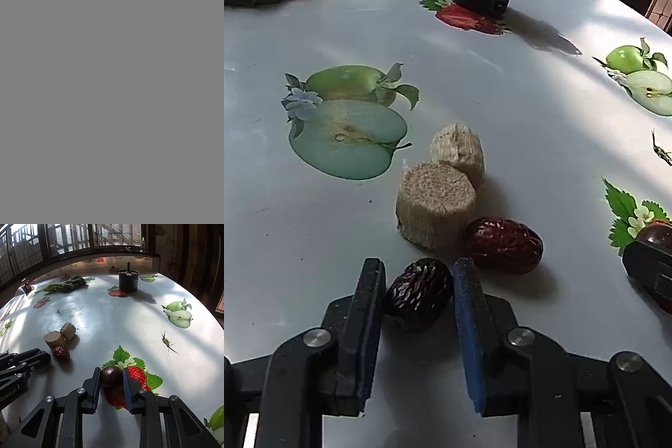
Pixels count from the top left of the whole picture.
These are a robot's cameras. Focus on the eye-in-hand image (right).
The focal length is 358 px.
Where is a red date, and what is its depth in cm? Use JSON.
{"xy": [504, 244], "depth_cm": 12.8}
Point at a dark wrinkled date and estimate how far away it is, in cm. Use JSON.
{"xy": [419, 295], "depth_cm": 11.3}
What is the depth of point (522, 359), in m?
0.07
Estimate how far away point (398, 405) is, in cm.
10.0
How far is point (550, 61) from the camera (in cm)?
26.6
